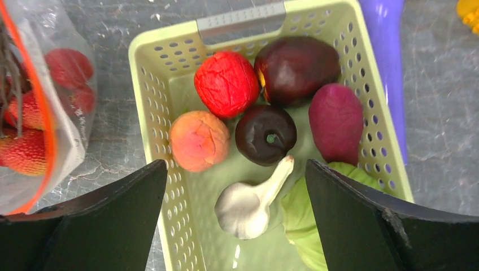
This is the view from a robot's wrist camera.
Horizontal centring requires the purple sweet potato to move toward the left.
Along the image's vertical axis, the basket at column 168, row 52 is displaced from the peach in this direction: up.
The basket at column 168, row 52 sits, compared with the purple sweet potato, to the left in the photo.
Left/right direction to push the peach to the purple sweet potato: right.
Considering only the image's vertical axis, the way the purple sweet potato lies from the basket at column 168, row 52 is down.
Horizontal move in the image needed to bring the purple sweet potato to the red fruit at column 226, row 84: left.
